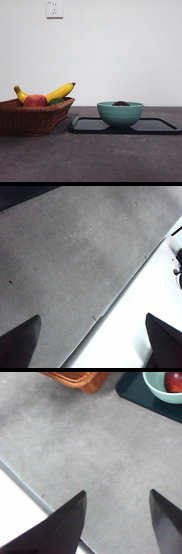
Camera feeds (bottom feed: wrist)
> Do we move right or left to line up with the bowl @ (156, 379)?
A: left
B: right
B
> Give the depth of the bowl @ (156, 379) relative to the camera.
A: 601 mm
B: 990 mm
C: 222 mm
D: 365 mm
D
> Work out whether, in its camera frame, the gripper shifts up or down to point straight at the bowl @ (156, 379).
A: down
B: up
B
